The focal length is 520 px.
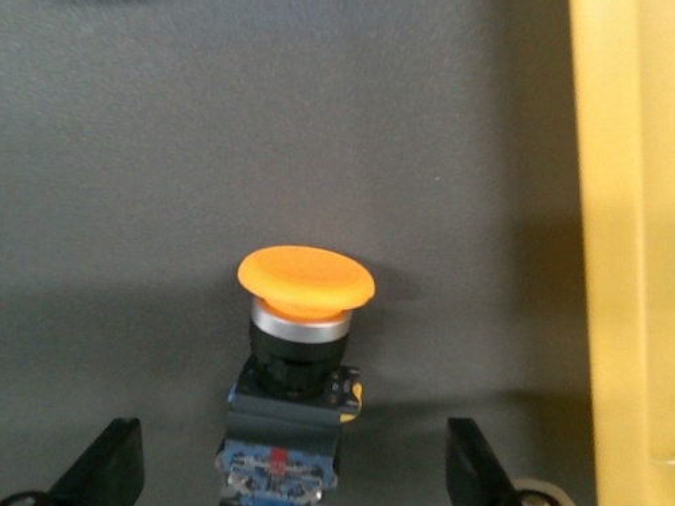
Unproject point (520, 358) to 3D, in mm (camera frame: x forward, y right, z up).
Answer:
(175, 61, -35)

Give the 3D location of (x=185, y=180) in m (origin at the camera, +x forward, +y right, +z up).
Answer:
(0.165, -0.048, 0.023)

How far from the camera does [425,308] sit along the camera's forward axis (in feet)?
0.57

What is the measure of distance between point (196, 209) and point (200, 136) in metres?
0.02

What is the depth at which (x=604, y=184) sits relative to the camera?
0.423 ft

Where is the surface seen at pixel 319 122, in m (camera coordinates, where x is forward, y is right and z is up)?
(0.160, -0.006, 0.040)

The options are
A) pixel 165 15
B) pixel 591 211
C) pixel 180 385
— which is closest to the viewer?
pixel 591 211

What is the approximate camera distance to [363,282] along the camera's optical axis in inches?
6.25

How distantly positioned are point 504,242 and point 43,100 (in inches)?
5.95

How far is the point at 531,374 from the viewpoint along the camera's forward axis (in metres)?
0.18

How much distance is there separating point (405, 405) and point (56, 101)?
0.497ft

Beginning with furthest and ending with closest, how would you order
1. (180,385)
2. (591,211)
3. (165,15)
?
1. (180,385)
2. (165,15)
3. (591,211)

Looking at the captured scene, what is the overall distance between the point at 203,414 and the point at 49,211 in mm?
87

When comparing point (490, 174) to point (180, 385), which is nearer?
point (490, 174)

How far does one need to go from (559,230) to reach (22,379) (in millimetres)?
191

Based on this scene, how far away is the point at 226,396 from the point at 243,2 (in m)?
0.13

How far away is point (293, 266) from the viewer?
6.35 inches

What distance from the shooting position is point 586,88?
124mm

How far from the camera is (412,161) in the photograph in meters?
0.16

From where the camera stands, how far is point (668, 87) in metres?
0.15

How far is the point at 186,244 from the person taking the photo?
0.557 ft

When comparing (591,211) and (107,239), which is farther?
(107,239)
